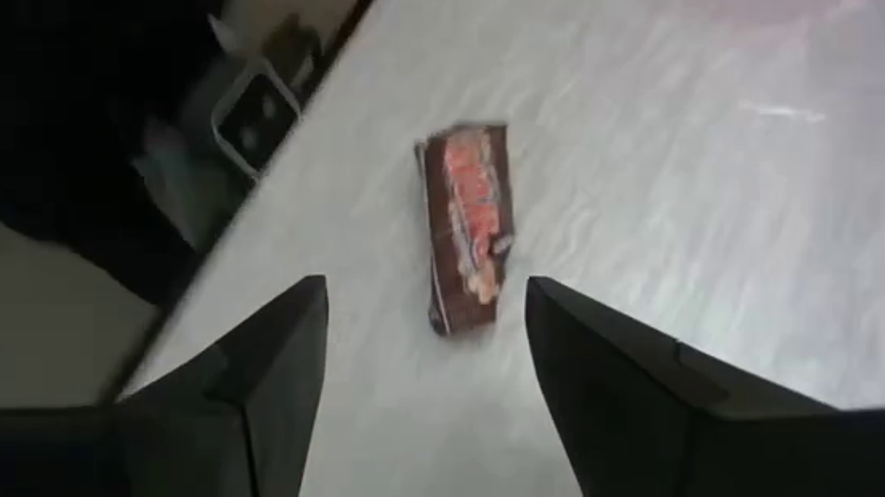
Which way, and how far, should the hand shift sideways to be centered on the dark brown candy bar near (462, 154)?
2.3 centimeters to the right or so.
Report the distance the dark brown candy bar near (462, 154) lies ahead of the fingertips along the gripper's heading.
Around 10.2 centimeters forward.
